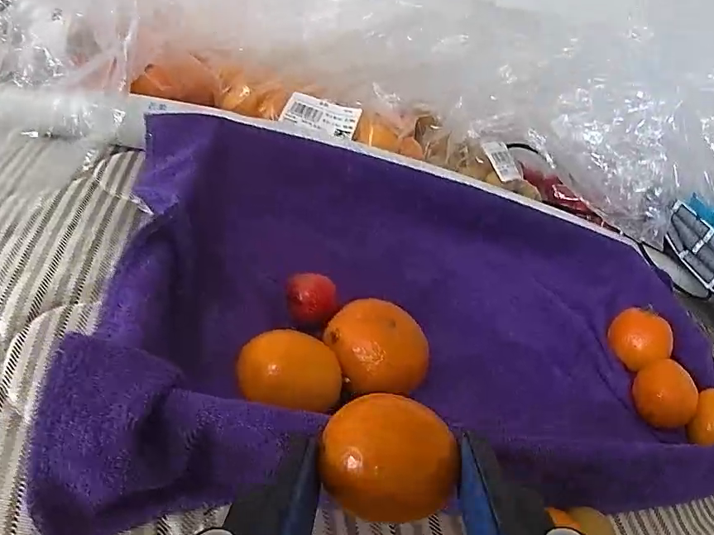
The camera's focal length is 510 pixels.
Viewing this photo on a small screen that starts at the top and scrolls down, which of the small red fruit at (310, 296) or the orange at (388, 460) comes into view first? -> the small red fruit
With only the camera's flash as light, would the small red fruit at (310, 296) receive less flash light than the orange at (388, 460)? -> yes
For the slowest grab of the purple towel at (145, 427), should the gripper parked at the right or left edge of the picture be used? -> right
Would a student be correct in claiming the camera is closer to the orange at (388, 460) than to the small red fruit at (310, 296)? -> yes
